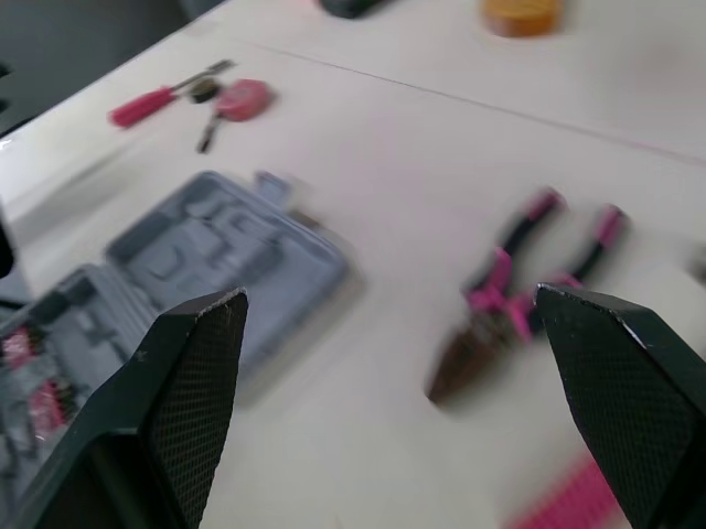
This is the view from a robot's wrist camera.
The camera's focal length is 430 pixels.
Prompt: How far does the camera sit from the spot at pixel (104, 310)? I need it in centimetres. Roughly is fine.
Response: 34

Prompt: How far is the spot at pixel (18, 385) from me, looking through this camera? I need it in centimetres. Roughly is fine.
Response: 30

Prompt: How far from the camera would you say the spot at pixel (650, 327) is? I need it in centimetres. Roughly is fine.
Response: 7

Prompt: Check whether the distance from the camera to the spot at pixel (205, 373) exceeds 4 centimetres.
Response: Yes

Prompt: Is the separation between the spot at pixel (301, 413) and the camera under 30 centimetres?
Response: Yes

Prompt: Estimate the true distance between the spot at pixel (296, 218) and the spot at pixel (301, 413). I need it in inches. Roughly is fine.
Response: 6

